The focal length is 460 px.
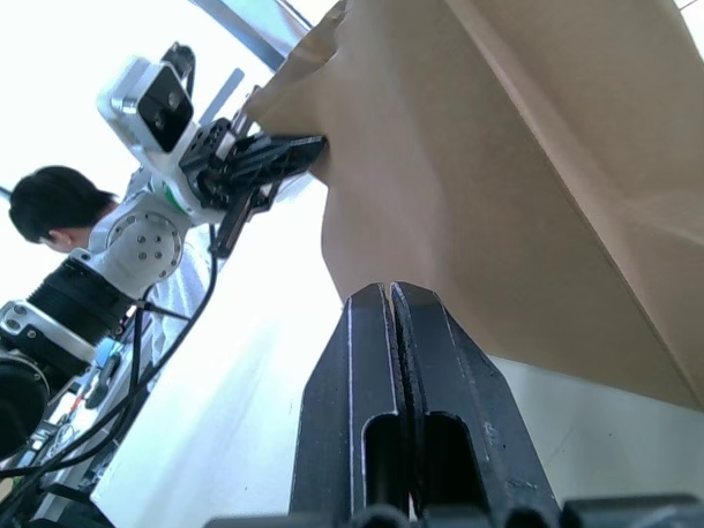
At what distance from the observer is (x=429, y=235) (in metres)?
0.136

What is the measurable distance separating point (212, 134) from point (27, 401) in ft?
0.605

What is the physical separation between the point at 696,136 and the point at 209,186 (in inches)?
9.07

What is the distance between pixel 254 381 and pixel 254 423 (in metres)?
0.050

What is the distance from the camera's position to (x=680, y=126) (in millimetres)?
130

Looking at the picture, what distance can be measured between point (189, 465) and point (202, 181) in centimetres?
26.2

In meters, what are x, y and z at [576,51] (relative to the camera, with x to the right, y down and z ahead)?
(0.060, -0.057, 0.120)

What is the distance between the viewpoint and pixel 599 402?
15.4cm

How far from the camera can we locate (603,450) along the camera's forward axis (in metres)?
0.148

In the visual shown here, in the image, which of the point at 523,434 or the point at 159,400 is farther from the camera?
the point at 159,400

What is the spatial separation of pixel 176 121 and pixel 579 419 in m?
0.243

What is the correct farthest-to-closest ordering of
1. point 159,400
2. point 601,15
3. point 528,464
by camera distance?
point 159,400
point 601,15
point 528,464

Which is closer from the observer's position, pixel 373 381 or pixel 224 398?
pixel 373 381

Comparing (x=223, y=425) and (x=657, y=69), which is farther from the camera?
(x=223, y=425)

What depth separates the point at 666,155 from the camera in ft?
0.431

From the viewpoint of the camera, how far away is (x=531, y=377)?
6.98 inches

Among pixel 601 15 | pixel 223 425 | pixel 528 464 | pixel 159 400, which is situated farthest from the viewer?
pixel 159 400

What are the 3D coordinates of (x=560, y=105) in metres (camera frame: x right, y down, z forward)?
(0.058, -0.044, 0.125)

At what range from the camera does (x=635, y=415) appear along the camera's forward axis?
0.472 ft

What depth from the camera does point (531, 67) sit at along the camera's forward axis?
11.8cm

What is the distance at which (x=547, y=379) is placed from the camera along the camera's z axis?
173 mm

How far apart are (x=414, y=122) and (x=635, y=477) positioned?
4.95 inches

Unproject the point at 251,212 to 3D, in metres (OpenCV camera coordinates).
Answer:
(-0.061, -0.031, 0.274)
